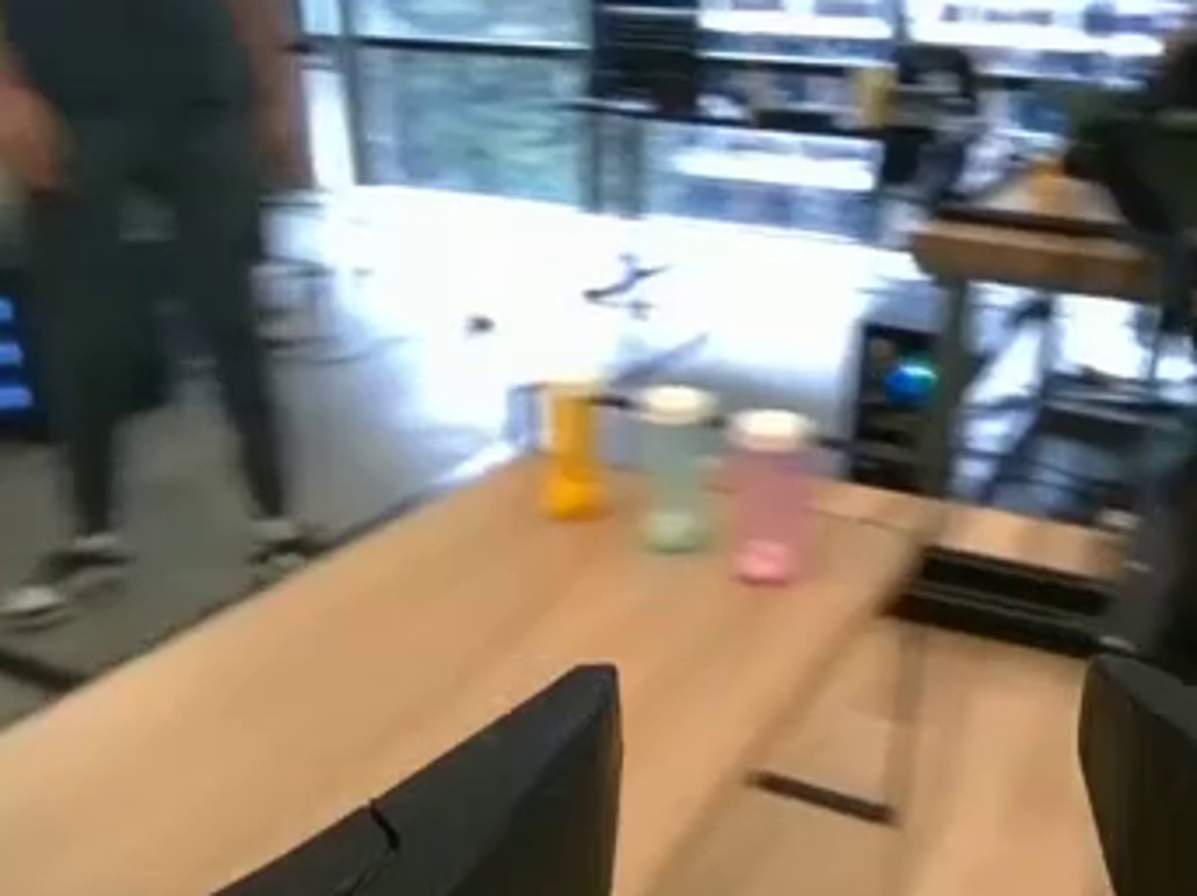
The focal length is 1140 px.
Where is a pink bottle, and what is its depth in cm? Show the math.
Location: (771, 435)
Edges: (770, 411), (770, 582)
Apparent size = 582 - 411 = 171 px
Actual size ≈ 6.5 cm
Depth = focal length * actual size / apparent size = 1140 * 6.5 / 171 = 43.3 cm
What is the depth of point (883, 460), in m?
2.751
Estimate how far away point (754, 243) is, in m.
4.513
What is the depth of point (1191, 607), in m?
0.638
